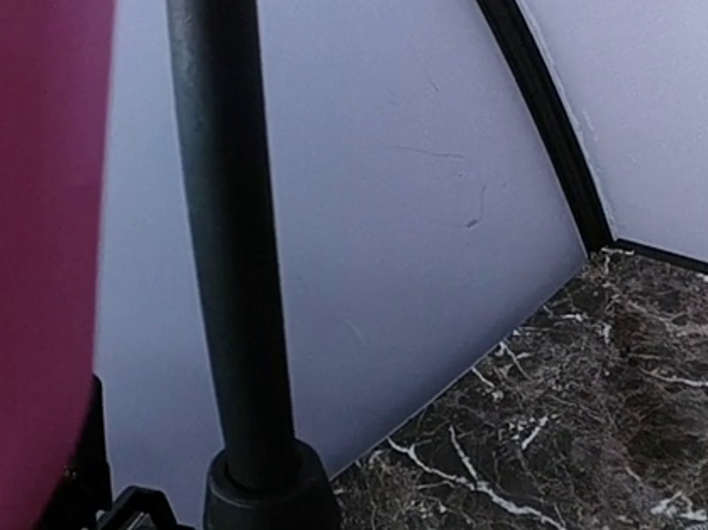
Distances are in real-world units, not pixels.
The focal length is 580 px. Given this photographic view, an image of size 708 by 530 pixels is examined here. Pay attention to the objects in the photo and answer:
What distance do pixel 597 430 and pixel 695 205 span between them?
26.2 cm

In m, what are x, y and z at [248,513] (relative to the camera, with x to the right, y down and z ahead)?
(-0.016, 0.040, 0.085)

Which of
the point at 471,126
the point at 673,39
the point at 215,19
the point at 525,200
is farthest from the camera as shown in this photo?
the point at 525,200

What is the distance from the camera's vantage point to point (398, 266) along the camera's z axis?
0.619 m

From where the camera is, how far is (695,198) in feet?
1.751

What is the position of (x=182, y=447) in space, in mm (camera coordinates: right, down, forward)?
(-176, 190, 562)

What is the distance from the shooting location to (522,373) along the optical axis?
22.47 inches

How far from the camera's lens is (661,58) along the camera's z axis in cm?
46.4

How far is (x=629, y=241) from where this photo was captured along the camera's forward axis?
0.670 meters

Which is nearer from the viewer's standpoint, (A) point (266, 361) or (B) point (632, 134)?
(A) point (266, 361)

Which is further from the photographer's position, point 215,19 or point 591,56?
point 591,56

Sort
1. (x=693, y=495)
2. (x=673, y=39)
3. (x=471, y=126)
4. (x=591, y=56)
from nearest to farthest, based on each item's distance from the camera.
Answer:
(x=693, y=495) → (x=673, y=39) → (x=591, y=56) → (x=471, y=126)

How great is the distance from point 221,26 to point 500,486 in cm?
48.4

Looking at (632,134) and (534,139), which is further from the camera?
(534,139)

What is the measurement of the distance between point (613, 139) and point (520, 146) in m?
0.111

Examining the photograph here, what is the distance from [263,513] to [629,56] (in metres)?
0.555

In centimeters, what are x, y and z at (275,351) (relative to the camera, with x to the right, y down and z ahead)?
(-1.1, 1.2, 8.1)

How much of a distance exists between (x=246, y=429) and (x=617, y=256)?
0.644 meters

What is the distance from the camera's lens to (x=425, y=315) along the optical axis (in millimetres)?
646

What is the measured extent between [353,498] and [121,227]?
34.3 centimetres

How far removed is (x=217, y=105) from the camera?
0.066 metres

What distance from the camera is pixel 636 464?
41.3cm

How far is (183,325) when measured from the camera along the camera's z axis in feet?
1.763
